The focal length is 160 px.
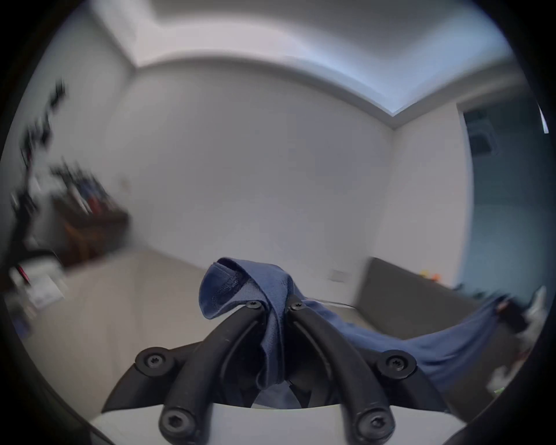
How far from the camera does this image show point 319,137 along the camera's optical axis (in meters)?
1.272

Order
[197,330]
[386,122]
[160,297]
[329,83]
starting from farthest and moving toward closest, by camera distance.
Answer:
1. [386,122]
2. [329,83]
3. [160,297]
4. [197,330]

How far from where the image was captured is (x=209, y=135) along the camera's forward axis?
47.00 inches

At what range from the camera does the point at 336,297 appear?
1.347 m

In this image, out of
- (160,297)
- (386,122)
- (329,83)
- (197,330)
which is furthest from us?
(386,122)

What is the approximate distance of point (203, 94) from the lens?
1.139 m

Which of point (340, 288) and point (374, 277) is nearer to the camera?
point (374, 277)

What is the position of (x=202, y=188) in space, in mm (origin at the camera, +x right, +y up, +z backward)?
(-612, 283, -1230)

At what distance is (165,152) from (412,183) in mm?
2117

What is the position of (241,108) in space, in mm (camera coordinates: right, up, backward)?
(-318, 1005, -1195)

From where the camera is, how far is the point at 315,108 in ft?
4.094

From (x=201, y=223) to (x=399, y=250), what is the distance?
1.582 metres

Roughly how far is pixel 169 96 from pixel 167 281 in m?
1.724

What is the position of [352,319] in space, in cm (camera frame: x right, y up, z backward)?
(60.2, -78.7, -110.8)

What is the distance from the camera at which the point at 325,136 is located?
4.183 feet

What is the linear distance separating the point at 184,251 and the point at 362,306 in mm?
1601

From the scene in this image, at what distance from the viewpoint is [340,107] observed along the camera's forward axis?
4.145 feet

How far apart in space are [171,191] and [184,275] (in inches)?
27.94

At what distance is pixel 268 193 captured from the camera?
4.180 feet

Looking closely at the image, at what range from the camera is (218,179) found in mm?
1235

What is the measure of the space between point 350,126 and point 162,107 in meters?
1.862

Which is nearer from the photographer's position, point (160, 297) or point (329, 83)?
point (160, 297)

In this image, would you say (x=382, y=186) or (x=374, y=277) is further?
(x=382, y=186)
